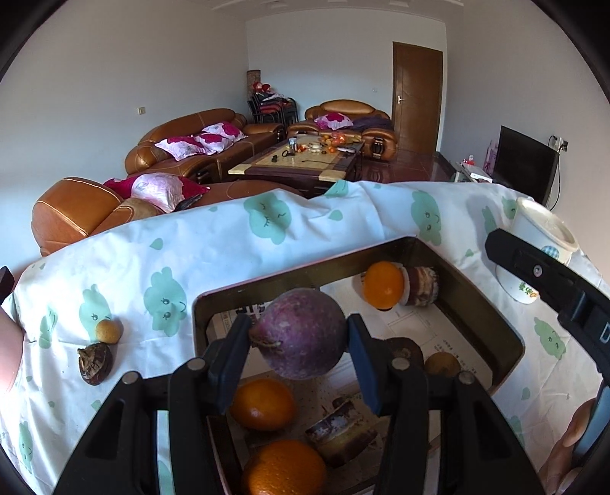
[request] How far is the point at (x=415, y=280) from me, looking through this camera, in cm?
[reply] 17.2 cm.
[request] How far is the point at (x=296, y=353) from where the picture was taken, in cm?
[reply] That's 9.1 cm.
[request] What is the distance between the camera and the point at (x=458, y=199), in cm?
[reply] The point at (x=458, y=199) sits about 23.9 cm away.
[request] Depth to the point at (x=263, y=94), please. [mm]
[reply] Maybe 3176 mm.
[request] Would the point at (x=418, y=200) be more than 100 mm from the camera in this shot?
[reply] yes
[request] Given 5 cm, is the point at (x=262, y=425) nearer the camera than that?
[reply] no
